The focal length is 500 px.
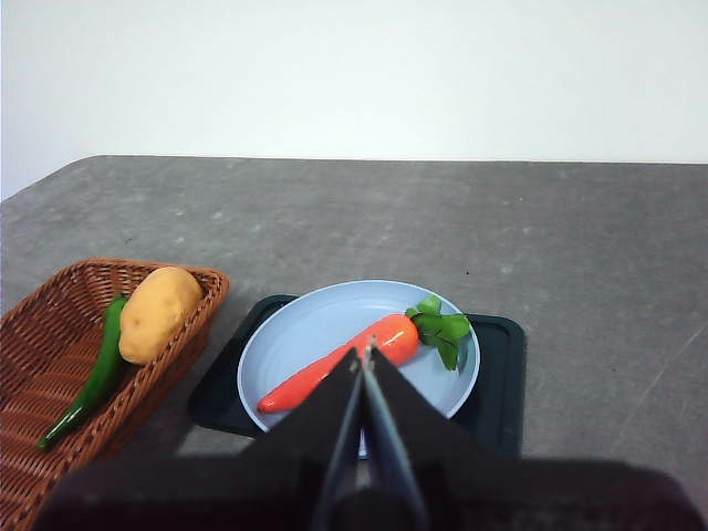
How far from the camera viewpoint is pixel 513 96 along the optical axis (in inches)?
27.74

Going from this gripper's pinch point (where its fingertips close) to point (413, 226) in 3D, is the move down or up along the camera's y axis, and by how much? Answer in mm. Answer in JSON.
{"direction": "up", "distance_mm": 78}

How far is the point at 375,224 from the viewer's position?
648 millimetres

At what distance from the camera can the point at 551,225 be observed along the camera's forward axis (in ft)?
1.966

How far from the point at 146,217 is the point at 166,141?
24.9 cm

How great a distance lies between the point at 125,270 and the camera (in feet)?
1.660

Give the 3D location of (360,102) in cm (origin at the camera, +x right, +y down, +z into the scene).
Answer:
(-0.4, -25.1, 77.4)

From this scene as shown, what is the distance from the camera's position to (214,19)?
0.768m

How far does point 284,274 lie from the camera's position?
0.574m

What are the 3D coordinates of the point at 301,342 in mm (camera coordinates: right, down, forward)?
(-57, 72, 459)

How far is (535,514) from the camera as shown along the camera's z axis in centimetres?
5.2

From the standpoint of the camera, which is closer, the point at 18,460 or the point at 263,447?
the point at 263,447

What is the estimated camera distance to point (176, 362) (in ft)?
1.380

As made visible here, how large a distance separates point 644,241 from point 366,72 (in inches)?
17.51

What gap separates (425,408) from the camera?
95 millimetres

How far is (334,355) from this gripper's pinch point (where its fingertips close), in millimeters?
287

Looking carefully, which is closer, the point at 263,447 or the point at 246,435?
the point at 263,447

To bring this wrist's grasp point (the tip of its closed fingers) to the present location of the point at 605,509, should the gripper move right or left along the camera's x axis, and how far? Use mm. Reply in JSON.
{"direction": "right", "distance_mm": 24}

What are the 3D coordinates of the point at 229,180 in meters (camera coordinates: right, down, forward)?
(-0.216, -0.135, 0.810)

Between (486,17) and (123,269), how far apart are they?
1.782ft

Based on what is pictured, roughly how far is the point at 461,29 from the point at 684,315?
454 millimetres

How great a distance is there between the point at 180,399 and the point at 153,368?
0.064 metres

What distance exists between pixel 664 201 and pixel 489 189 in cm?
20.9

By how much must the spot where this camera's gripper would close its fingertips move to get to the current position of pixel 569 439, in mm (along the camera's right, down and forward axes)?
(148, 98, 240)

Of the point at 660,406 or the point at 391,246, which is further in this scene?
the point at 391,246

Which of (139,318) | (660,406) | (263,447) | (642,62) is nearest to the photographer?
(263,447)

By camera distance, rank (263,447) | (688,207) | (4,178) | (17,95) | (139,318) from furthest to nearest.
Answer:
(4,178) → (17,95) → (688,207) → (139,318) → (263,447)
